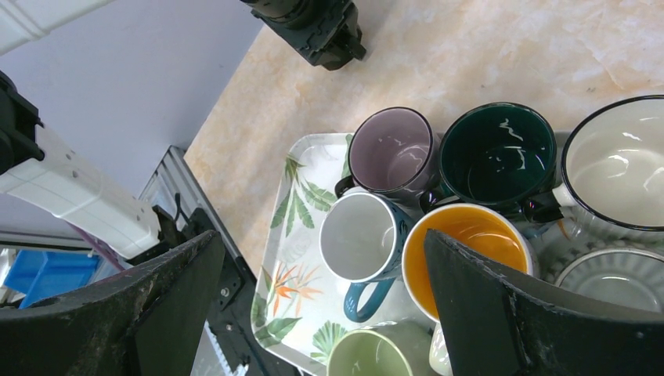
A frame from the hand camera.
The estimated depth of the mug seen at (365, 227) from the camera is 0.337 metres.
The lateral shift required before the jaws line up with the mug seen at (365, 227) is 0.037 metres right.
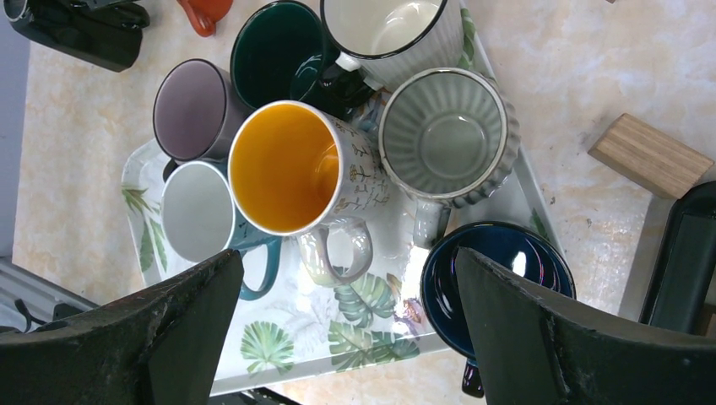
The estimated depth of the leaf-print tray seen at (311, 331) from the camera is 0.368 metres.
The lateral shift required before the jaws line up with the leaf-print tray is 0.043 metres left.
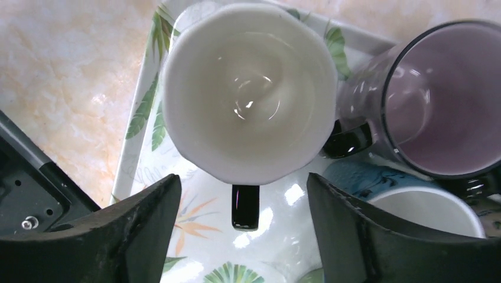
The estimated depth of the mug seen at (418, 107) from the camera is 0.220 metres.
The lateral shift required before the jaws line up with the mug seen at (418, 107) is 0.150 metres right.
